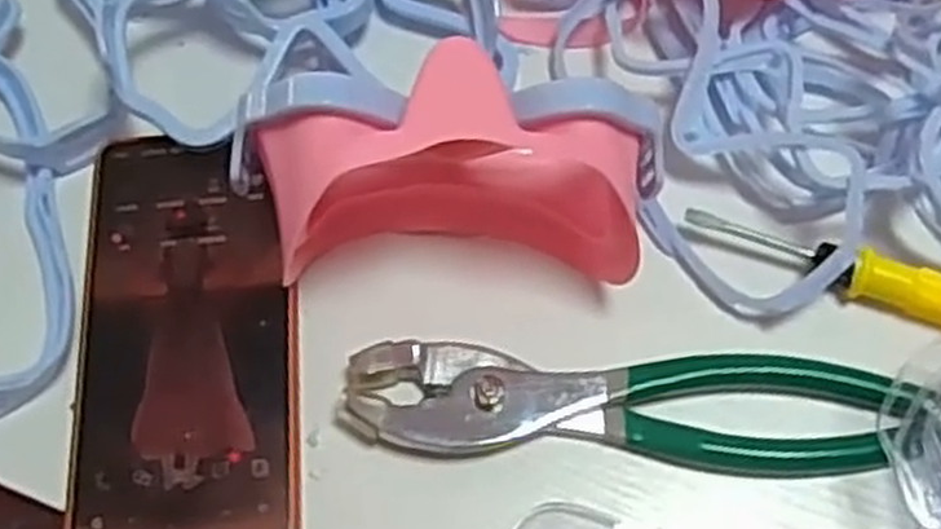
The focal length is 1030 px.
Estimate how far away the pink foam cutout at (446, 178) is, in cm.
36.0
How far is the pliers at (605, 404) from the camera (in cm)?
35.5
